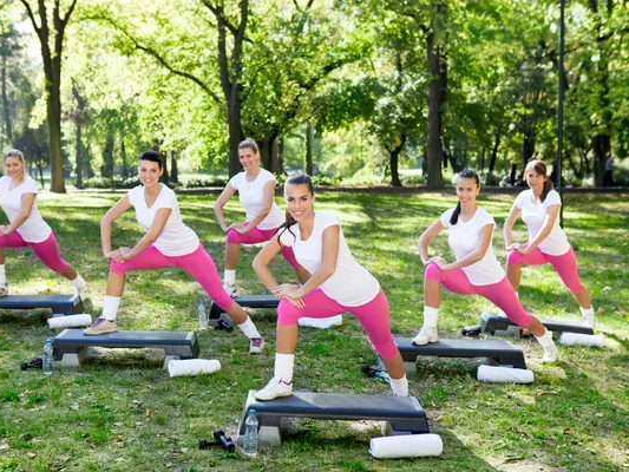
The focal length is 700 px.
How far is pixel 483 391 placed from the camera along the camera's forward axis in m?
6.74

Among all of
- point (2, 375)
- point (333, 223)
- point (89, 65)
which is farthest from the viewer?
point (89, 65)

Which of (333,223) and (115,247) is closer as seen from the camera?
(333,223)

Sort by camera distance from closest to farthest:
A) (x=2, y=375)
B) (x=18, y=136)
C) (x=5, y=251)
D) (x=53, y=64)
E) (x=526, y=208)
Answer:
(x=2, y=375) < (x=526, y=208) < (x=5, y=251) < (x=53, y=64) < (x=18, y=136)

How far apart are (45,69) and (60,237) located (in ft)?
46.2

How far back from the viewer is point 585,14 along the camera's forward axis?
24.8 m

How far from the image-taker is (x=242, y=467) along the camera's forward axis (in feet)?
16.1

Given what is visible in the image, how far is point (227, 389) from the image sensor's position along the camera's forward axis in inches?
259

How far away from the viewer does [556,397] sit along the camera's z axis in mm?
6584

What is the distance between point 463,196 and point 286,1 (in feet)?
97.1

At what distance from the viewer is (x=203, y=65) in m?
31.3

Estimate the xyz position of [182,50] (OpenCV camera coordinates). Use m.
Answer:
(-5.89, -8.28, 31.11)

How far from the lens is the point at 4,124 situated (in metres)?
70.0

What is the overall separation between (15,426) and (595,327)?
23.2 ft

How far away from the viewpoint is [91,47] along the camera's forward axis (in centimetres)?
3136

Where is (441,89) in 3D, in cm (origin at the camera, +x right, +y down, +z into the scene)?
(616, -710, 3400)

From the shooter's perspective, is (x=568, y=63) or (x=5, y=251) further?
(x=568, y=63)

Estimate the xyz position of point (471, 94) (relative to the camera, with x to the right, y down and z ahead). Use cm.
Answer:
(865, -778, 3883)

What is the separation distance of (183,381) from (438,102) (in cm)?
2680

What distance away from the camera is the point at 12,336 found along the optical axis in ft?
27.1

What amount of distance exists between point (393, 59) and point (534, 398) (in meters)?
31.2

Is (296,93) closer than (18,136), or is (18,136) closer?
(296,93)

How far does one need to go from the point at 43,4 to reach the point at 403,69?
683 inches
